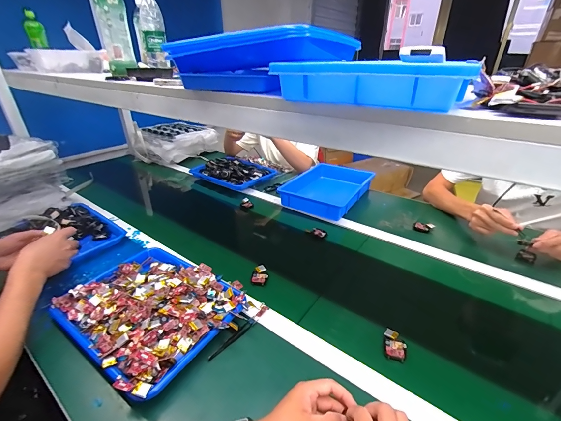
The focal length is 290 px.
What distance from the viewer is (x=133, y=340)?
471 millimetres

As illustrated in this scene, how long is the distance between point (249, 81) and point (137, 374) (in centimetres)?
47.5

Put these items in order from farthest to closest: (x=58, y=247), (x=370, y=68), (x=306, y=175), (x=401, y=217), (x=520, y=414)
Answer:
(x=306, y=175)
(x=401, y=217)
(x=58, y=247)
(x=520, y=414)
(x=370, y=68)

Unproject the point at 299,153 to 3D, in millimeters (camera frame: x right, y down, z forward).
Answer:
(80, -235, 1182)

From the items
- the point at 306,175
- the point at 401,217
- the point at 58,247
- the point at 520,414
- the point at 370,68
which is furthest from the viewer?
the point at 306,175

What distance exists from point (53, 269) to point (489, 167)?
0.729 metres

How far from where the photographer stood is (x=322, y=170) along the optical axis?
3.823 feet

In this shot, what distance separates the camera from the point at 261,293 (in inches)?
24.76

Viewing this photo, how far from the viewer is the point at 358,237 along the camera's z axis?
0.826m

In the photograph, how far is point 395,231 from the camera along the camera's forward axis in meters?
0.870

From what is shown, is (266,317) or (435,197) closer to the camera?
(266,317)

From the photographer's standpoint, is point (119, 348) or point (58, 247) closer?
point (119, 348)

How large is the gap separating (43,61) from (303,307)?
39.59 inches

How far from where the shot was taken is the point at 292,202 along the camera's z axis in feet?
3.121

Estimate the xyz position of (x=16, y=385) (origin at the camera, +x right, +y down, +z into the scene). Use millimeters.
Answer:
(-527, 351, 573)

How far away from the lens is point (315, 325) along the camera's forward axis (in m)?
0.568

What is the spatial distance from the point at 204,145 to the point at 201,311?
1.016 m

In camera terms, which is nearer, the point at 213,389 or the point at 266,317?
the point at 213,389

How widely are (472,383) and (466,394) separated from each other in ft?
0.069

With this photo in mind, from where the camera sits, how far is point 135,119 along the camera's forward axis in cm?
129.7

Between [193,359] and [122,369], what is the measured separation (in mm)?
108

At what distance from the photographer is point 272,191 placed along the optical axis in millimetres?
1093

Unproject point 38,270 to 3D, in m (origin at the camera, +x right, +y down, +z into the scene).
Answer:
(-0.448, 0.112, 0.530)
